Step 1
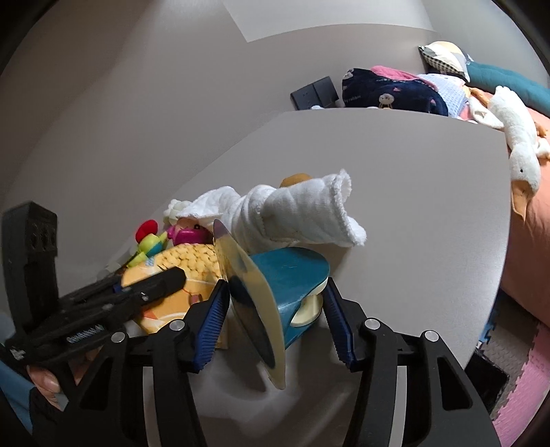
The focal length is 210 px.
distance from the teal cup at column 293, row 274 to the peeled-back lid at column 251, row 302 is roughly 3.5 centimeters
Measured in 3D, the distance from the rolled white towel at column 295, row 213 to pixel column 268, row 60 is 51.3 centimeters.
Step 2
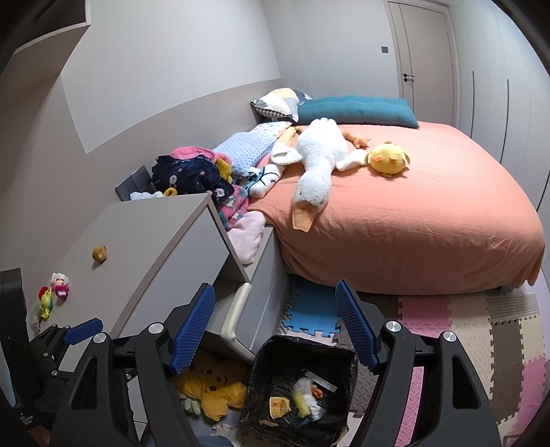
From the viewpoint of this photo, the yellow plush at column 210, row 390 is 64.9 centimeters away.
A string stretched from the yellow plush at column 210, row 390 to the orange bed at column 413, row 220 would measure 103.8 centimeters.
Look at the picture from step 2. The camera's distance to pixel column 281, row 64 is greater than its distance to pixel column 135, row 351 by 211.2 centimeters.
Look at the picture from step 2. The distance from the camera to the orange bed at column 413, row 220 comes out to 66.6 centimeters.
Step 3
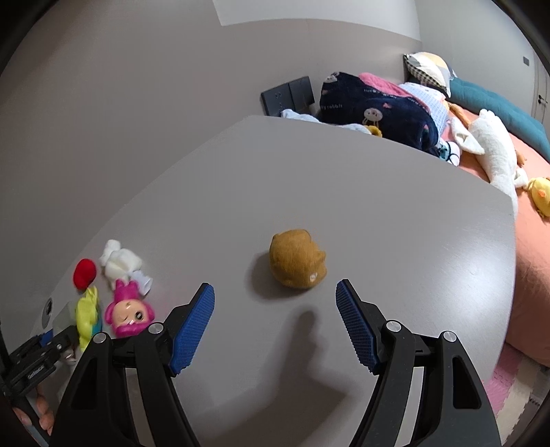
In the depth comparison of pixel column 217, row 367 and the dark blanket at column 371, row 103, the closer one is pixel column 217, row 367.
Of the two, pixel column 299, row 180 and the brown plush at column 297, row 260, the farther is pixel column 299, row 180.
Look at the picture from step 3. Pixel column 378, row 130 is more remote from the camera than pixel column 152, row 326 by 28.8 centimeters.
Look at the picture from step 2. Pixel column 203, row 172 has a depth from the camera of 66.5 centimeters.
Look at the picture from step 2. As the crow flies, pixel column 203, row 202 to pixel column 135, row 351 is 40.1 centimeters.
